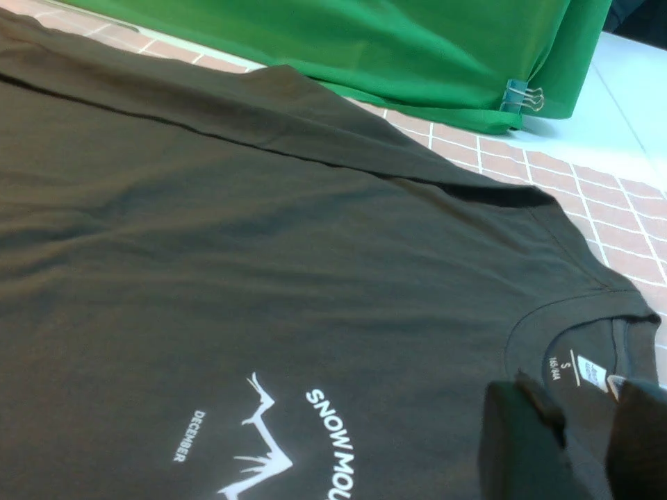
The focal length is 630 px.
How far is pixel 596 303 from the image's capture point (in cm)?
41.2

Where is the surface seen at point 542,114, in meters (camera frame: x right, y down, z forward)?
(0.210, -0.136, 0.640)

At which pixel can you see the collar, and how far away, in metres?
(567, 320), 0.390 metres

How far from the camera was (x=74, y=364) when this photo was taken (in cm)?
27.5

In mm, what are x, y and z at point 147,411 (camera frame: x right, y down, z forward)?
(-78, 68, 264)

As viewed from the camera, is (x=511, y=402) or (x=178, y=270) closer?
(x=511, y=402)

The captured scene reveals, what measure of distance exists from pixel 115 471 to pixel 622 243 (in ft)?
1.345

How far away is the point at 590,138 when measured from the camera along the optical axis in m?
0.673

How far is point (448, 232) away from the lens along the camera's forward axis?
445mm

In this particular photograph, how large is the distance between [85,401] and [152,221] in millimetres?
136

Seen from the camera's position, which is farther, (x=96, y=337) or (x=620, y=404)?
(x=96, y=337)

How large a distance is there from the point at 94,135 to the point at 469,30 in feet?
1.177

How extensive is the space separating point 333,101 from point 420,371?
0.291 meters

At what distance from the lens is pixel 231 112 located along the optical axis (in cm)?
49.0

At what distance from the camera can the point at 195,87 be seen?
0.504 metres

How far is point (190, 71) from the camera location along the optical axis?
1.795 ft

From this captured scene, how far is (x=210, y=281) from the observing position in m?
0.341

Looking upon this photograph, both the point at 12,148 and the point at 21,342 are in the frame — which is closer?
the point at 21,342
